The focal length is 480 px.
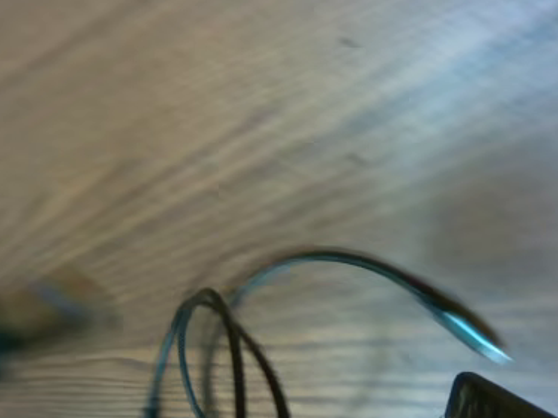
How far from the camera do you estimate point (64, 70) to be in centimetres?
30.8

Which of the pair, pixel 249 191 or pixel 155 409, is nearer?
pixel 249 191

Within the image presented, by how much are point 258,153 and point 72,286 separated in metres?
0.171

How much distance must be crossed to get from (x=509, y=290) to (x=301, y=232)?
0.098m

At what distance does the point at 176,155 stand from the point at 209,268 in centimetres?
7.0

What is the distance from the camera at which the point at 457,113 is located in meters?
0.227

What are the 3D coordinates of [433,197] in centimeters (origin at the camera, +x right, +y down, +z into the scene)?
(7.0, -0.5, 23.4)

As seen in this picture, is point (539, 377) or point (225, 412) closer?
point (539, 377)

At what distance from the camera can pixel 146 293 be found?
302 mm

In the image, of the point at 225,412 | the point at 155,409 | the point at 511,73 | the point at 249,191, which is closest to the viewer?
the point at 511,73

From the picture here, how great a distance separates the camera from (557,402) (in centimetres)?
22.6

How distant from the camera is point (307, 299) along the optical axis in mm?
263

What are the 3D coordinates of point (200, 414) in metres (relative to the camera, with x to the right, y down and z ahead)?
(-0.050, 0.129, 0.297)

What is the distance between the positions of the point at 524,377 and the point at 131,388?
9.10 inches

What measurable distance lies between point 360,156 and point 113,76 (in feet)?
0.531

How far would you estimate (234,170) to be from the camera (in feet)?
0.886

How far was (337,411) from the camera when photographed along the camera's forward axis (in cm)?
26.3

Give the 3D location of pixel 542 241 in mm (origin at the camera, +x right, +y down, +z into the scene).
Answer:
(111, 14, 221)

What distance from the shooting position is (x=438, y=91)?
0.229 m

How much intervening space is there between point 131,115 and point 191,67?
0.050 meters

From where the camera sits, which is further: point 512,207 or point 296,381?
point 296,381

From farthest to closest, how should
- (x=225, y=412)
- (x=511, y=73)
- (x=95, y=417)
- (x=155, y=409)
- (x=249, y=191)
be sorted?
(x=95, y=417) > (x=155, y=409) > (x=225, y=412) > (x=249, y=191) > (x=511, y=73)

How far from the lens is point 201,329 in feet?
0.951
